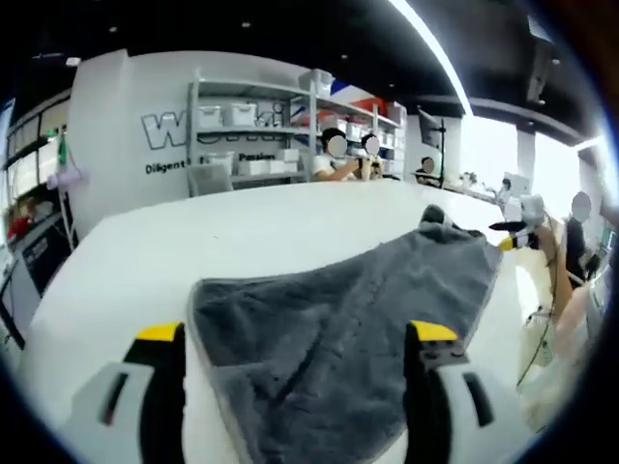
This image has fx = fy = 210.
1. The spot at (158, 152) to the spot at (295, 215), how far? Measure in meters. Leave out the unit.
2.26
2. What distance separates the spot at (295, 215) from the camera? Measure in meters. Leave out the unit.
0.61
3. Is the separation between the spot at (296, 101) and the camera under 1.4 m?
no
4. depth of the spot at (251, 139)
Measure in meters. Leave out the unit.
2.57
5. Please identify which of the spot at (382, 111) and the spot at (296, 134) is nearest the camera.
spot at (296, 134)
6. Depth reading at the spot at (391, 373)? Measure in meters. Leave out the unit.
0.14
